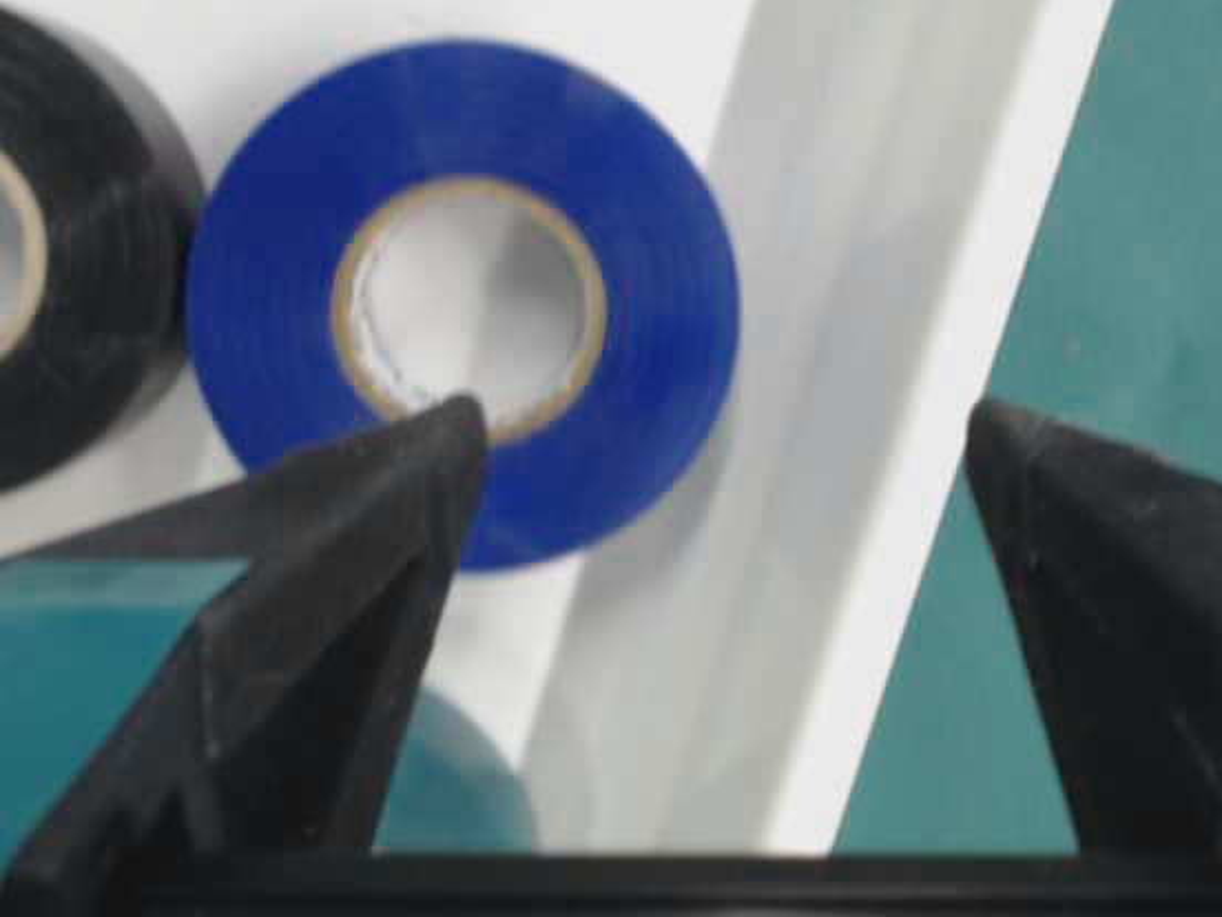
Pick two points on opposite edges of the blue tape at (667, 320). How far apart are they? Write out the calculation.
Physical span ~ 7.4 cm
Edges: (222, 178), (717, 410)
Span in the image = sqrt((717 - 222)**2 + (410 - 178)**2) = 547 px
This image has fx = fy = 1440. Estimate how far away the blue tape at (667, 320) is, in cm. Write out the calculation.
Depth = focal length * physical span / span in the image = 1440 * 7.4 / 547 = 19.5 cm
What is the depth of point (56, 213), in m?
0.19
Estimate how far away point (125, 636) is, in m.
0.10
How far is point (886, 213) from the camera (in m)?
0.20
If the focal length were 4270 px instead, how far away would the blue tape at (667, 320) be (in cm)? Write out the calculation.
Depth = focal length * physical span / span in the image = 4270 * 7.4 / 547 = 57.8 cm
